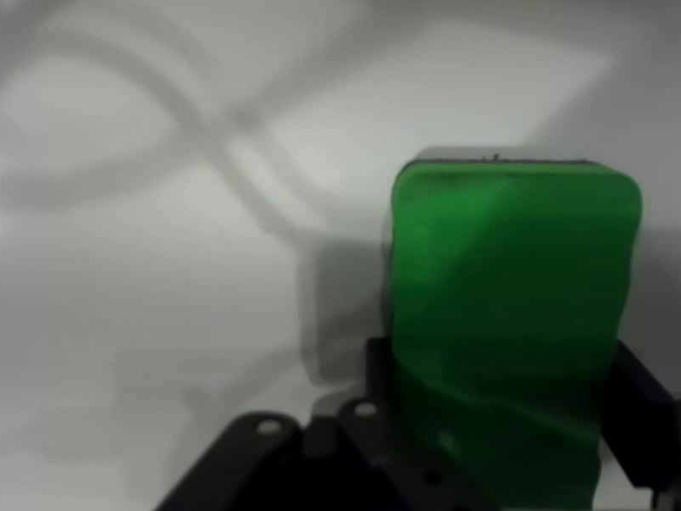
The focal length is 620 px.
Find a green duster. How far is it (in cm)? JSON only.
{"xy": [513, 280], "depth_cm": 13.9}
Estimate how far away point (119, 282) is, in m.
0.159
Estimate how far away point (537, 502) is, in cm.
15.8
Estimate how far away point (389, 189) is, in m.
0.152
